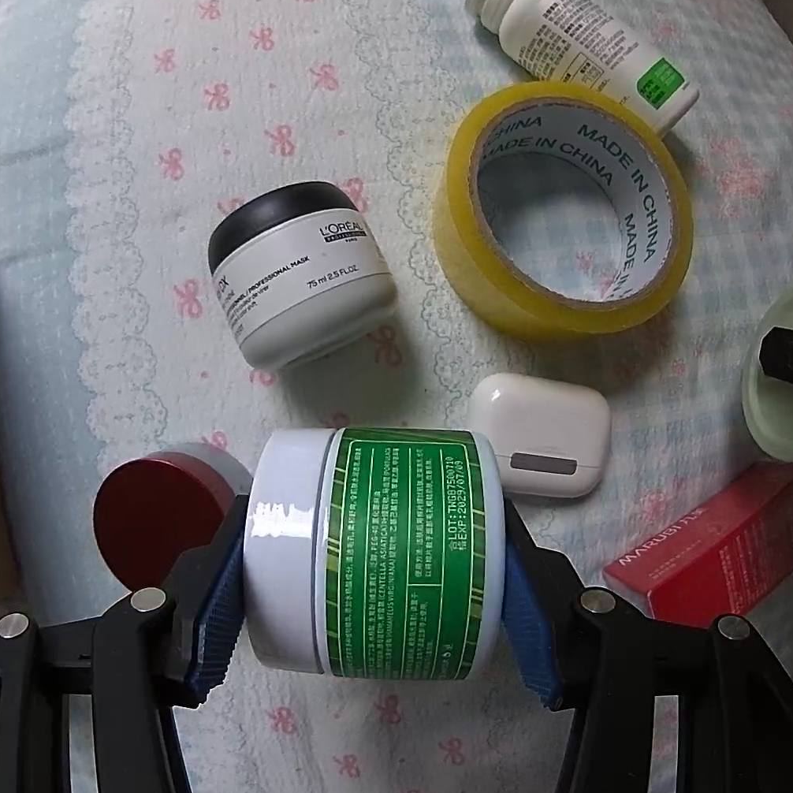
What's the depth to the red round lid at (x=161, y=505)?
It's 14 cm away.
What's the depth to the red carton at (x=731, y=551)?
It's 14 cm away.
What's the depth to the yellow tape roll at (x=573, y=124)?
It's 16 cm away.
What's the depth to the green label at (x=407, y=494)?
It's 10 cm away.
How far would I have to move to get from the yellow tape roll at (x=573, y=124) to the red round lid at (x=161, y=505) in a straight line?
Somewhere around 20 cm.
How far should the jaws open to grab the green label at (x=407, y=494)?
I'd put it at 3 cm.
